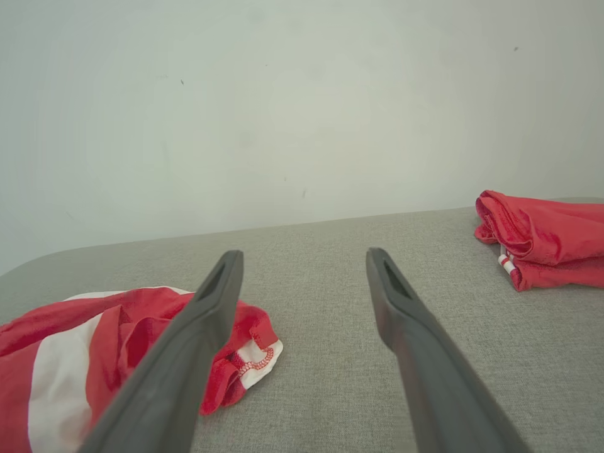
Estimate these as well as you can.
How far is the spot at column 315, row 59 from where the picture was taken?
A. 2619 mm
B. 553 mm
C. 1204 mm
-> B
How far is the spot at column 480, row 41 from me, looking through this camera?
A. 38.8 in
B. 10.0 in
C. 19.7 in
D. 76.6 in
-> C
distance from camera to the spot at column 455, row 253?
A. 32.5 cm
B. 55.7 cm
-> A
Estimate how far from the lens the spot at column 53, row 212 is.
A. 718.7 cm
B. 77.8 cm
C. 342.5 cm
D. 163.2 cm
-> B
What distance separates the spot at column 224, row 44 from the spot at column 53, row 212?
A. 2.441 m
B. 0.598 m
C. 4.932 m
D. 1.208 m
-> B
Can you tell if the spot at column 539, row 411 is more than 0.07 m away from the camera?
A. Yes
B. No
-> A
